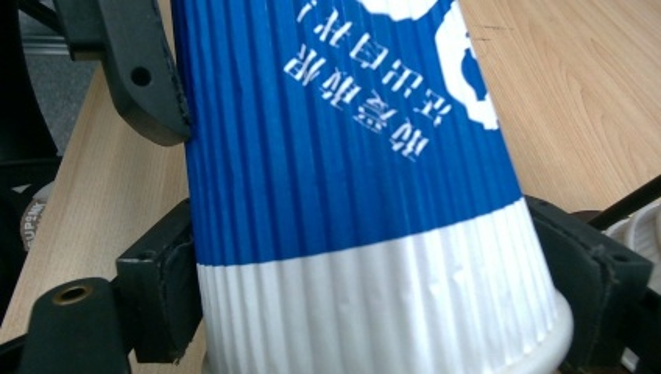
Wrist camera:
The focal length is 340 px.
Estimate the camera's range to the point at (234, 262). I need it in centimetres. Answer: 5.7
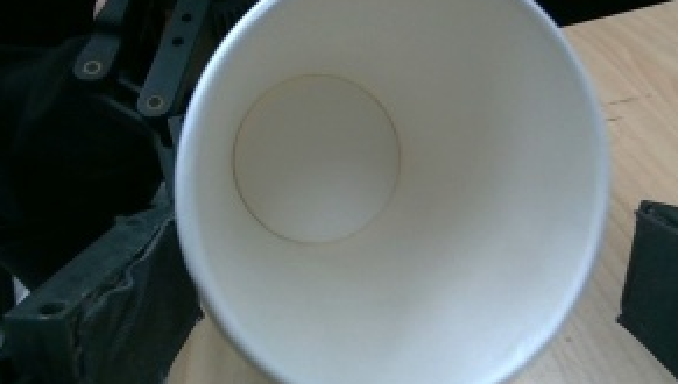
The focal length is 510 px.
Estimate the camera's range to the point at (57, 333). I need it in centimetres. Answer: 6.0
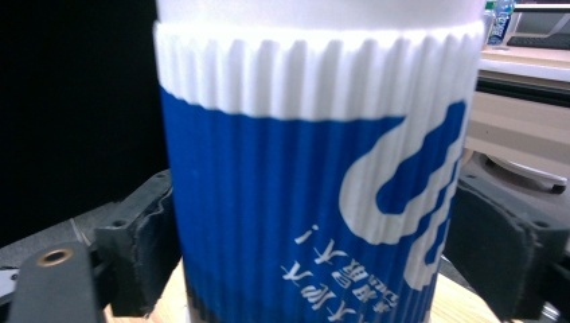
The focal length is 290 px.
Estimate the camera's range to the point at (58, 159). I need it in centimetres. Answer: 104.4
